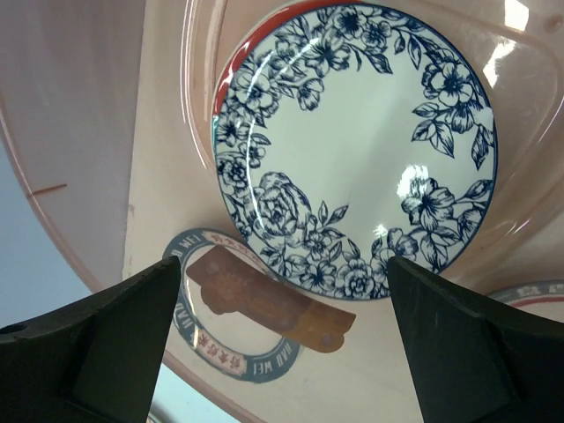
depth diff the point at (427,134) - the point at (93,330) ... 14.4 centimetres
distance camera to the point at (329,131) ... 25.9 centimetres
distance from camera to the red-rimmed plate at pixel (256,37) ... 25.4 centimetres
